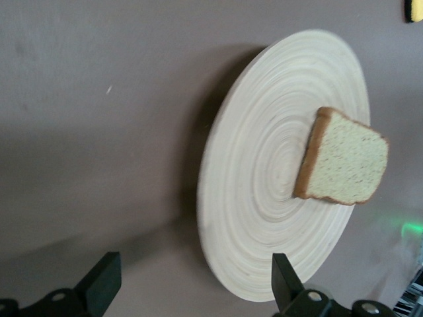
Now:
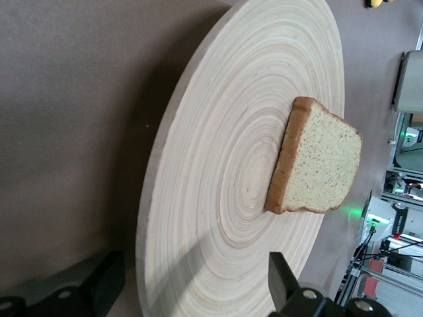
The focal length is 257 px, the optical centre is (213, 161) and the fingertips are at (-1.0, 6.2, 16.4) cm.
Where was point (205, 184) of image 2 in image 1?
[242, 166]
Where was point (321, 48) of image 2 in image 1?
[339, 69]
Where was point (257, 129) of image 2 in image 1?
[285, 131]
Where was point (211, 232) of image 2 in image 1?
[248, 201]
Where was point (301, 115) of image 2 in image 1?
[322, 121]
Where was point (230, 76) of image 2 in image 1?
[260, 93]
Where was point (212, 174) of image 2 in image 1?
[248, 160]
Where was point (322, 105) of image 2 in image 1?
[343, 114]
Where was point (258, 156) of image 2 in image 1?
[286, 152]
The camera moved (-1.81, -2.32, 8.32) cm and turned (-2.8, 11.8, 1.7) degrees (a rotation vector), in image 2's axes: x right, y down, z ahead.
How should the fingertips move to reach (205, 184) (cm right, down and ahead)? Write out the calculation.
Same point in image 1: (242, 166)
Lens distortion: small
With the camera's turn undone = (242, 166) rotated by (2.8, -11.8, -1.7) degrees = (189, 153)
Parallax in y = 153 - 184 = -31 px
Pixels from centre = 153 - 161 = -8 px
Depth = (focal length · move down - pixels from centre · move ahead) / parallax = (257 · (-2.32) - (-8) · 8.32) / (-31) = (-596.24 - (-66.56)) / (-31) = -529.68 / (-31) = 17.1 cm
Right of the camera = (x - centre x) · depth / focal length = (205 - 213) · 17.1 / 257 = -0.5 cm
Down from the camera = (y - centre y) · depth / focal length = (184 - 161) · 17.1 / 257 = 1.5 cm
Offset = (right, down, depth) - fingertips = (-0.5, 1.5, 17.1) - (-1.0, 6.2, 16.4) = (0.5, -4.7, 0.7) cm
Between the fingers? no
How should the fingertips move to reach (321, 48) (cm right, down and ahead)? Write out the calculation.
Same point in image 1: (339, 69)
Lens distortion: small
With the camera's turn undone = (339, 69) rotated by (2.8, -11.8, -1.7) degrees = (278, 59)
Parallax in x = 278 - 321 = -43 px
Pixels from centre = 278 - 213 = 65 px
Depth = (focal length · move right - pixels from centre · move ahead) / parallax = (257 · (-1.81) - 65 · 8.32) / (-43) = (-465.17 - 540.8) / (-43) = -1005.97 / (-43) = 23.4 cm
Right of the camera = (x - centre x) · depth / focal length = (321 - 213) · 23.4 / 257 = 9.8 cm
Down from the camera = (y - centre y) · depth / focal length = (48 - 161) · 23.4 / 257 = -10.3 cm
Offset = (right, down, depth) - fingertips = (9.8, -10.3, 23.4) - (-1.0, 6.2, 16.4) = (10.8, -16.5, 7.0) cm
Between the fingers? no
